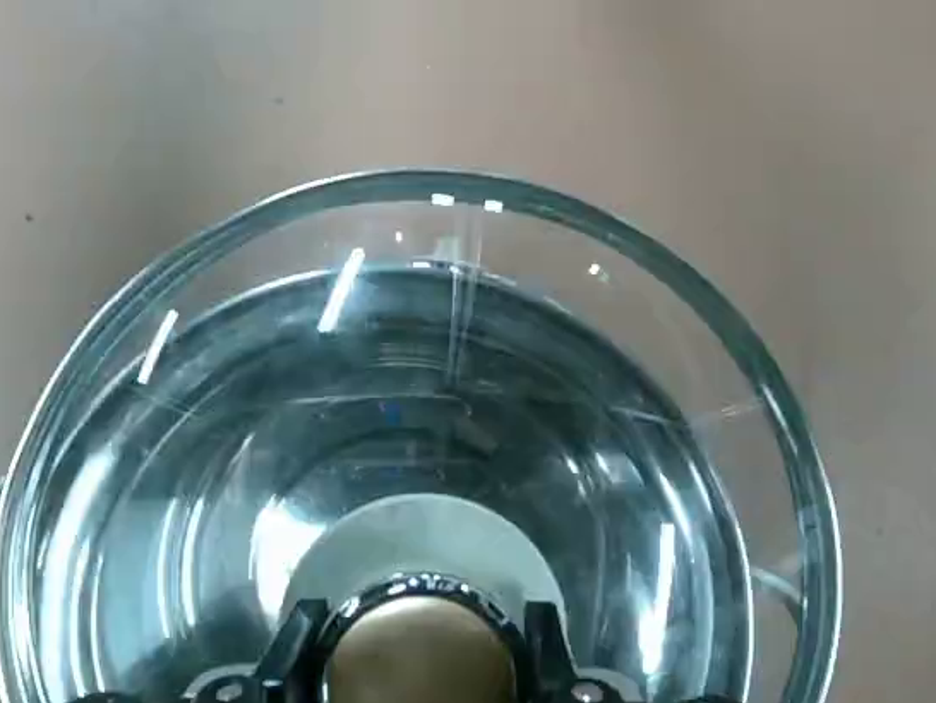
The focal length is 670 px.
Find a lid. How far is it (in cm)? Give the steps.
Location: (410, 372)
Endpoints: (20, 447), (818, 459)
Size in pixels = sqrt((818 - 20)^2 + (459 - 447)^2) = 798 px
Actual size: about 22.2 cm
Distance = focal length * actual size / size in pixels = 670 * 22.2 / 798 = 18.6 cm
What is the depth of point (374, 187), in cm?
18.6
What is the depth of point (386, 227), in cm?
19.6
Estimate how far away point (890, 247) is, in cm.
37.4
